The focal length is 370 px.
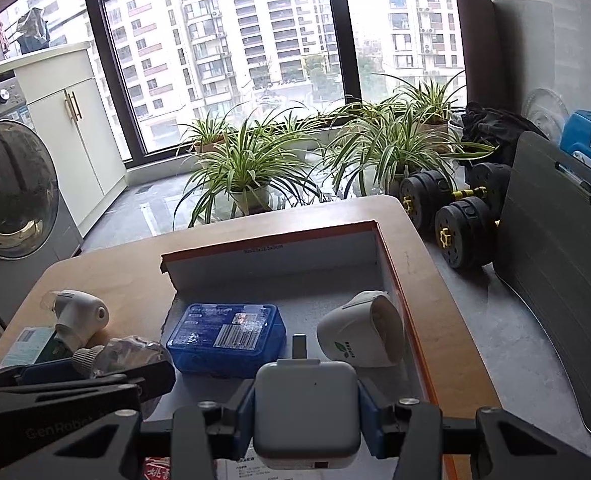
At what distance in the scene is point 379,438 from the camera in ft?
0.290

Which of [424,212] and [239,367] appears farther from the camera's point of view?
[424,212]

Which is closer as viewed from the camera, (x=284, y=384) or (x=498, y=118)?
(x=284, y=384)

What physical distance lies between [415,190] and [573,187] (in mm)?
474

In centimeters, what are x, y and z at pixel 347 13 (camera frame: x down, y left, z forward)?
(-107.1, -22.8, 152.1)

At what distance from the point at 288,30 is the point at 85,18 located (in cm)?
107.4

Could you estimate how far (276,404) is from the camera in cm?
11.1

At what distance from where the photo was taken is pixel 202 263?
373mm

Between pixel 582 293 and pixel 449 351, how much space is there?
477 millimetres

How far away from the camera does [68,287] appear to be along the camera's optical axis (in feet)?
1.504

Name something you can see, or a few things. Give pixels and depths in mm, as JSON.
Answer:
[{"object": "small grey square adapter", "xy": [306, 410], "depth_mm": 108}]

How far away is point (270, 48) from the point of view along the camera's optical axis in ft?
5.414

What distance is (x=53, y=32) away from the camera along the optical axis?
1494 millimetres

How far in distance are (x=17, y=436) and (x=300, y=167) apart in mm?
1246

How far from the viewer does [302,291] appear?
0.350m

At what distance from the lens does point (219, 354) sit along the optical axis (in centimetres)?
26.4

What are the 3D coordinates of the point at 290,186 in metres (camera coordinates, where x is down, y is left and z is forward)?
(-0.177, 0.016, 1.248)

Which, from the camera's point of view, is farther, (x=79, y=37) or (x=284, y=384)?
(x=79, y=37)
